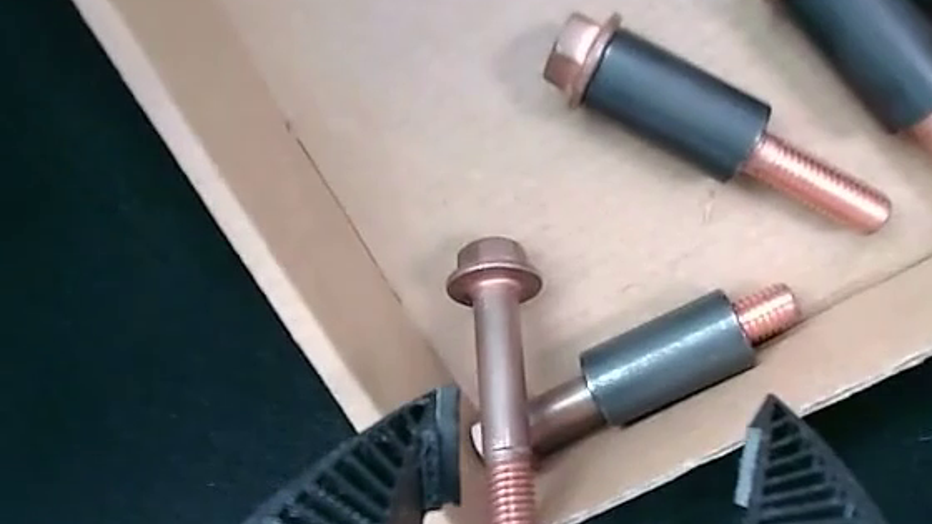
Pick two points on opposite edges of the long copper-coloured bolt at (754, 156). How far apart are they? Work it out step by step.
True size ≈ 8.3 cm
Endpoints: (558, 39), (876, 229)
Size in the image = √((876 - 558)² + (229 - 39)²) = 370 px
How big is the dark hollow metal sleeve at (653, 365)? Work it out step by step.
True size ≈ 3.7 cm
Endpoints: (592, 393), (739, 326)
Size in the image = √((739 - 592)² + (393 - 326)²) = 162 px
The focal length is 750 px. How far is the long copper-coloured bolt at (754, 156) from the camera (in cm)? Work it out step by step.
Depth = focal length × true size / size in the image = 750 × 8.3 / 370 = 16.8 cm
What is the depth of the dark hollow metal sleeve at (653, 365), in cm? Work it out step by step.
Depth = focal length × true size / size in the image = 750 × 3.7 / 162 = 17.1 cm
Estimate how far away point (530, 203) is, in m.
0.183
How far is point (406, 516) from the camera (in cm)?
11.4
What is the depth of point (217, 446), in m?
0.201
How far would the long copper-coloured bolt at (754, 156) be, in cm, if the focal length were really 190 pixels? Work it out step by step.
Depth = focal length × true size / size in the image = 190 × 8.3 / 370 = 4.3 cm
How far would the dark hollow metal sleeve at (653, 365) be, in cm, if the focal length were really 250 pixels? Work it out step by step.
Depth = focal length × true size / size in the image = 250 × 3.7 / 162 = 5.7 cm
